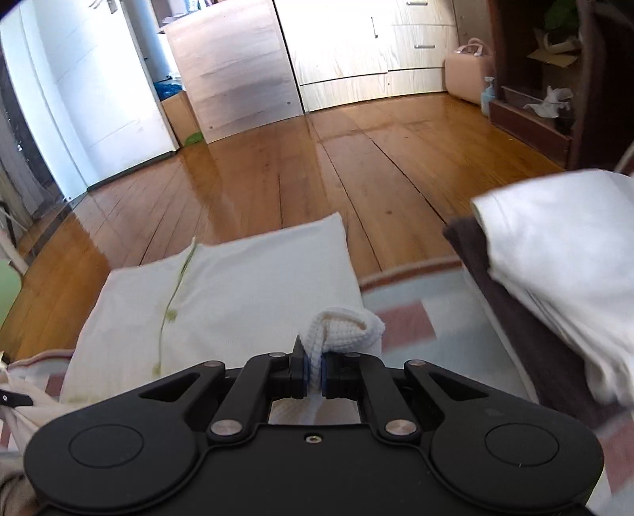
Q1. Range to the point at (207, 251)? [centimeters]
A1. The camera sees the point at (207, 251) at a depth of 55.2 centimeters.

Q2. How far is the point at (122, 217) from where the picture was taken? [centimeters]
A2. The point at (122, 217) sits 84.7 centimeters from the camera.

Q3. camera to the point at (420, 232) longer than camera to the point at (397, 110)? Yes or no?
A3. No

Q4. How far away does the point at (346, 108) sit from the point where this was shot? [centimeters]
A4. From the viewpoint of this photo, the point at (346, 108) is 103.6 centimeters away.

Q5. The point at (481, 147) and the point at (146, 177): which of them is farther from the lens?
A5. Of the point at (481, 147) and the point at (146, 177), the camera is farther from the point at (146, 177).

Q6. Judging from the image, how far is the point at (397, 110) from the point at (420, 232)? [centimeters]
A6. The direct distance between the point at (397, 110) and the point at (420, 232) works out to 71.2 centimeters.

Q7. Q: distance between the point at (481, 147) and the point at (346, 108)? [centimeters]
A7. Measured in 3D, the distance from the point at (481, 147) to the point at (346, 108) is 61.3 centimeters.

